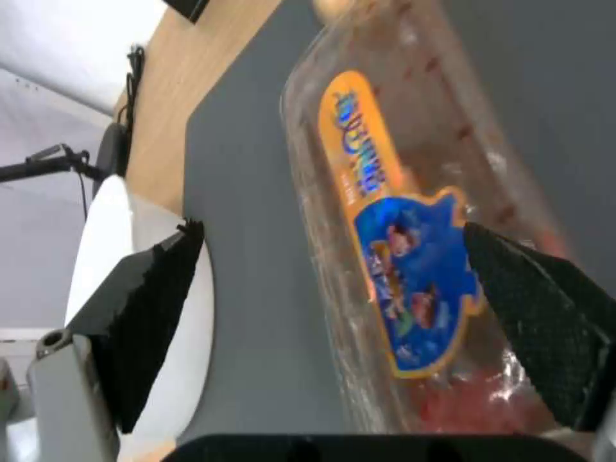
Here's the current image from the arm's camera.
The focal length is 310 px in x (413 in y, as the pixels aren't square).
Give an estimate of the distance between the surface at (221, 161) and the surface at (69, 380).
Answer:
Close to 315 millimeters.
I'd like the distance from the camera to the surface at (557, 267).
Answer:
About 85 millimeters from the camera.
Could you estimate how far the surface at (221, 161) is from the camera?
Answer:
I'd estimate 361 millimeters.
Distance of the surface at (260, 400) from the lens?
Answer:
Somewhere near 261 millimeters.
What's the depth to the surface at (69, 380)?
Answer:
I'd estimate 61 millimeters.
